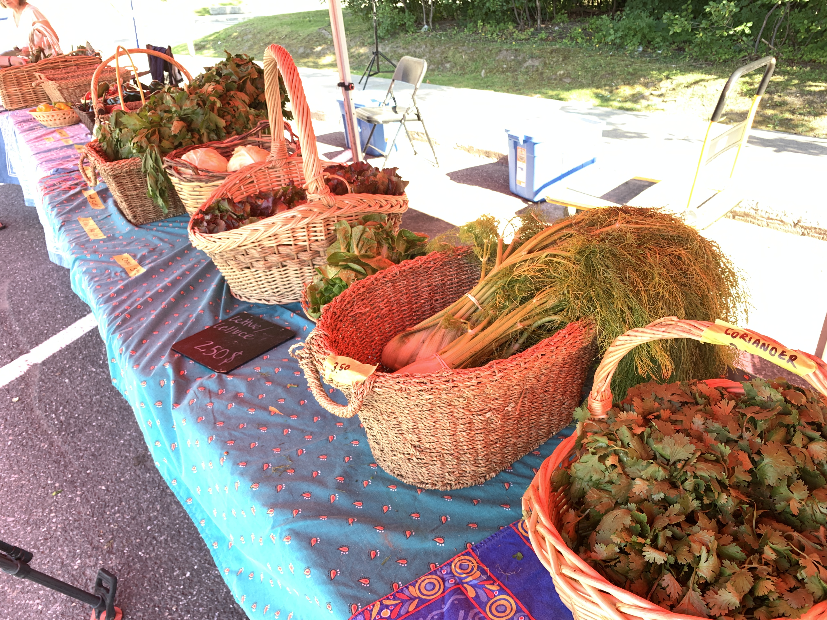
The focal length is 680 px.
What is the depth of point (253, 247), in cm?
115.9
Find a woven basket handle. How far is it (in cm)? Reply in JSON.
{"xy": [300, 116], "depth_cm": 110.2}
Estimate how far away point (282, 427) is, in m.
1.007
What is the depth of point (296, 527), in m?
0.840
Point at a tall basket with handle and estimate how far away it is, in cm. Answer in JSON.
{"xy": [296, 228], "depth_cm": 115.4}
